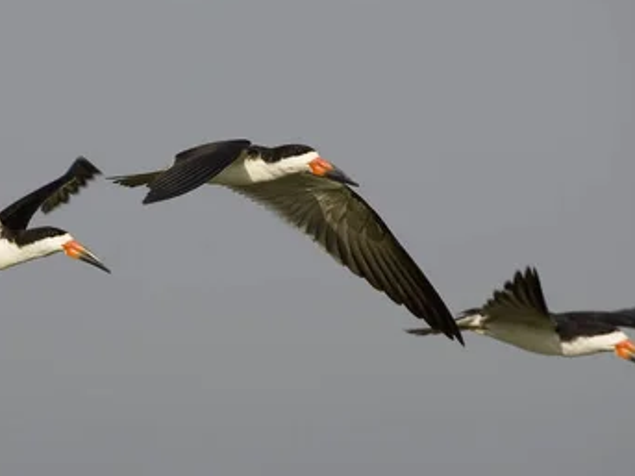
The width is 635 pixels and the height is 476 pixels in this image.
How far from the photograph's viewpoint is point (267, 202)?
17.1 meters

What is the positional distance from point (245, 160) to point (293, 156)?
46 cm

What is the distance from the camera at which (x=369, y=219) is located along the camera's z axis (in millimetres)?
16829

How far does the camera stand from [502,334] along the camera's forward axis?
16534 mm

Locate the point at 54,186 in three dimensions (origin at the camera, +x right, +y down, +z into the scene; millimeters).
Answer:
(-2721, -537, 18138)

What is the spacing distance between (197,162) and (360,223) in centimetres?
226

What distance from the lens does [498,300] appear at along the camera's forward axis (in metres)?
15.9

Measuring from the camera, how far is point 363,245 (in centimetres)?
1689

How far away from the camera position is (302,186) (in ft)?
55.6

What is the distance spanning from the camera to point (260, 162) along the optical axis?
1641 centimetres

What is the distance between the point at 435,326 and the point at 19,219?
4.19m

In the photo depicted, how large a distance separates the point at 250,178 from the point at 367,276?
4.74 feet

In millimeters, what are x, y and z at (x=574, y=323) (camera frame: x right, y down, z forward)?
(2459, 815, 16921)

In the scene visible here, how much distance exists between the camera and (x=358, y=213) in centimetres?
1687

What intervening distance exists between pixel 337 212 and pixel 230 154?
5.73ft

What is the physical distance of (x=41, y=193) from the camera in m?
18.0

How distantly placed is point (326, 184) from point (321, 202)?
0.23m

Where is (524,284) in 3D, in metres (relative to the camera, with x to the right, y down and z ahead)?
(1.82, 0.41, 15.53)
